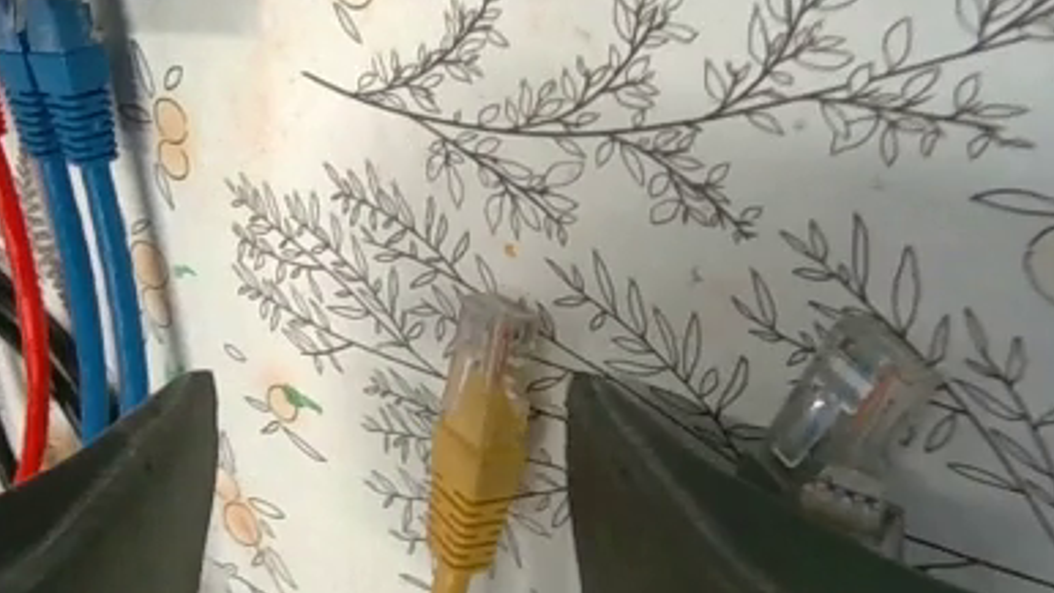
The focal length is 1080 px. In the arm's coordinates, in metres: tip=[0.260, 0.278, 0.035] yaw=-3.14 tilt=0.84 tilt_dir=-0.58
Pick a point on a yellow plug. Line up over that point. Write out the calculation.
Yellow plug: at (481, 430)
Going straight down, the gripper lands at: (487, 343)
Gap right in the picture ≈ 0.005 m
Gap up in the picture ≈ -0.010 m
Picture right, in the arm's axes = (cos(yaw), sin(yaw)) = (cos(-3.14), sin(-3.14)) = (-1.000, -0.002)
Picture up, in the arm's axes = (-sin(yaw), cos(yaw)) = (0.002, -1.000)
Move = gap right * picture right + gap up * picture up = 0.005 * (-1.000, -0.002) + (-0.010) * (0.002, -1.000) = (-0.005, 0.010) m
New position = tip + move = (0.260, 0.278) + (-0.005, 0.010) = (0.255, 0.288) m
Distance to move = sqrt((-0.005)^2 + 0.010^2) = 0.011 m
Lined up before moving (within 0.02 m)? 0.011 < 0.02, so yes
